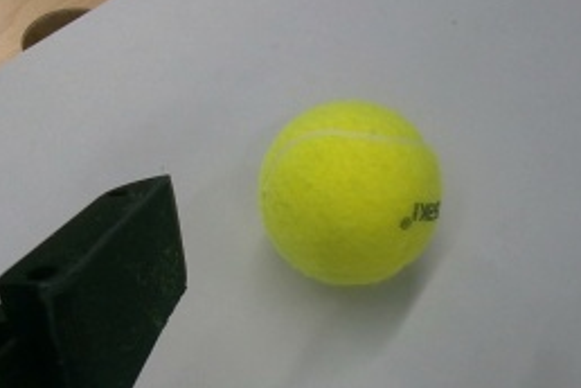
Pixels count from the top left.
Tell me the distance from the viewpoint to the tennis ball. 14.9 centimetres
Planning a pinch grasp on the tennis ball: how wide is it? 6.1 centimetres
